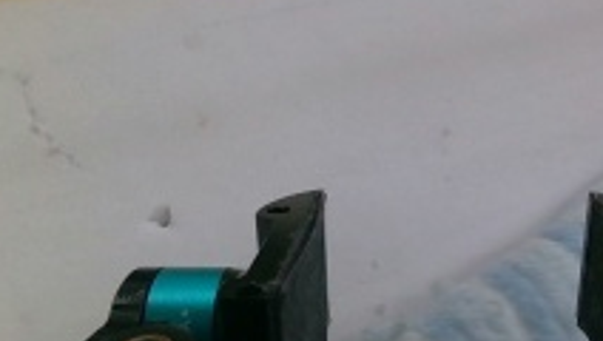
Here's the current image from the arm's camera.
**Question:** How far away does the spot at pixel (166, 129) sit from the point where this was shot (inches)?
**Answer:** 7.0 in.

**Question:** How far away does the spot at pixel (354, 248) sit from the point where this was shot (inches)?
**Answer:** 6.1 in.

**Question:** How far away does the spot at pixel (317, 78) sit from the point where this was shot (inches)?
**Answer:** 7.6 in.

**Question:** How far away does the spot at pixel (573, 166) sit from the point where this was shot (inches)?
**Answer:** 7.0 in.

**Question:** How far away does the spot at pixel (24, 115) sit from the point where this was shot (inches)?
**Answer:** 7.0 in.

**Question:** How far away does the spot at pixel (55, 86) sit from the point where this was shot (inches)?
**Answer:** 7.3 in.

